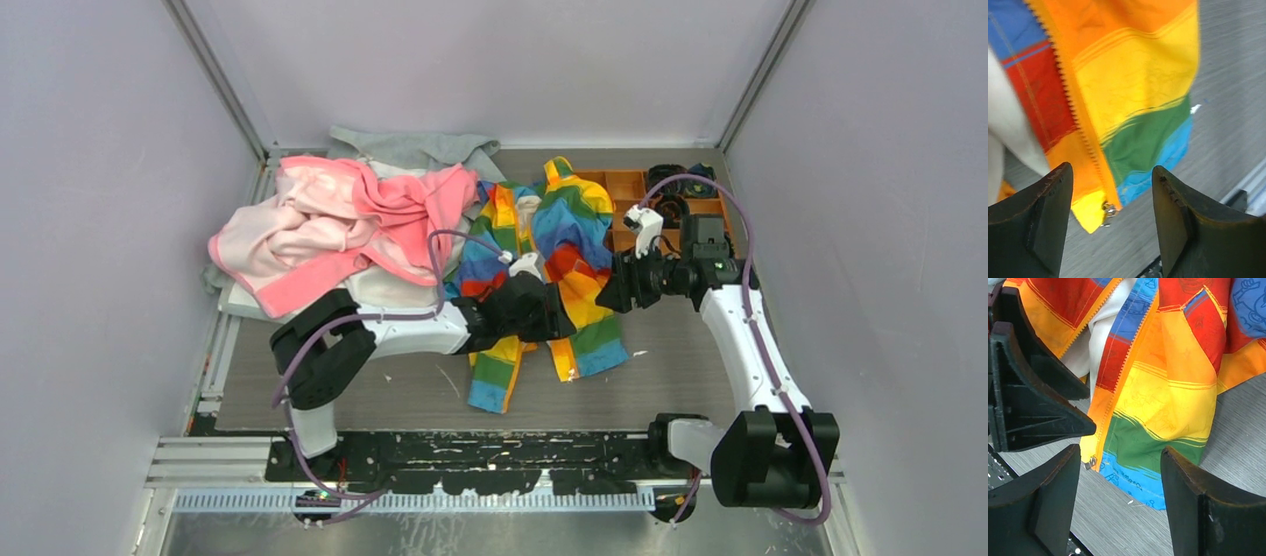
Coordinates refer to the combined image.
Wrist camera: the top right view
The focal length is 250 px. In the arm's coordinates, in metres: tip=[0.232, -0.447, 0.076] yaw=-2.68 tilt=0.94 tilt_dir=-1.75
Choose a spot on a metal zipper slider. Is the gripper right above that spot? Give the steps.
Metal zipper slider: pixel (1106, 212)
Spot straight below the gripper: (1084, 161)
Error right in the image ≈ 0.036 m
Error up in the image ≈ -0.057 m
Image right, in the arm's axes = (cos(yaw), sin(yaw)) = (cos(-2.68), sin(-2.68)) = (-0.895, -0.445)
Image up, in the arm's axes = (-sin(yaw), cos(yaw)) = (0.445, -0.895)
Move = error right × image right + error up × image up = 0.036 × (-0.895, -0.445) + (-0.057) × (0.445, -0.895) = (-0.058, 0.035) m
Target = tip + move = (0.232, -0.447) + (-0.058, 0.035) = (0.174, -0.412) m
Distance to move = √((-0.058)² + 0.035²) = 0.068 m
Lined up (within 0.02 m)? 0.068 ≥ 0.02, so no
